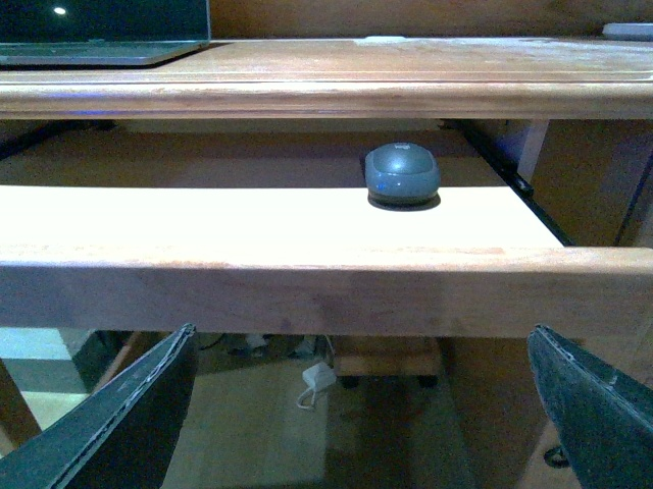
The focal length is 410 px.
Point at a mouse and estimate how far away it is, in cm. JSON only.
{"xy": [403, 173], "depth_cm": 28.8}
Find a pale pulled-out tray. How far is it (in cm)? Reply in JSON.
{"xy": [205, 218], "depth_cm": 29.1}
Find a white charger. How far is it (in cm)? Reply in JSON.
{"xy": [318, 376], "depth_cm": 101.2}
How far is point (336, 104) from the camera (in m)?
0.297
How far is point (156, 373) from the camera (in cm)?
8.0
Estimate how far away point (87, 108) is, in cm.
30.4
